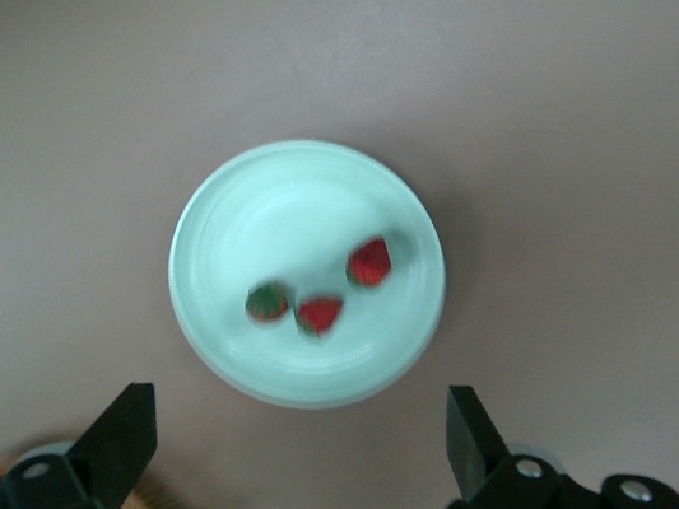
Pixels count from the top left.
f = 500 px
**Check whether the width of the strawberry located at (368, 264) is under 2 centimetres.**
Nope

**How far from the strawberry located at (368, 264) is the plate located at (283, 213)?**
7.3 centimetres

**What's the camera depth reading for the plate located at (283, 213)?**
36.4 centimetres

